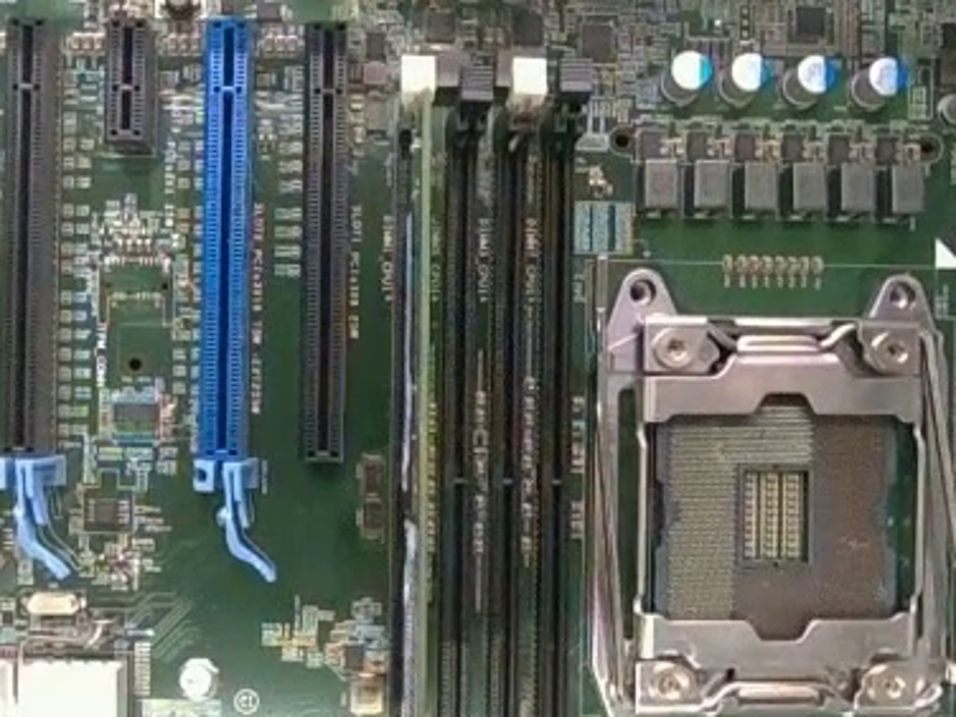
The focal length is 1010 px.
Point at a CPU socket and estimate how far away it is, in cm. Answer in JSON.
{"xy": [779, 553], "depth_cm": 21.1}
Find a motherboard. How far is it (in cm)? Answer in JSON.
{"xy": [316, 308], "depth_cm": 20.3}
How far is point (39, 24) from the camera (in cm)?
20.3
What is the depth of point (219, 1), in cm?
21.3
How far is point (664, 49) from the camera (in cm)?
21.4
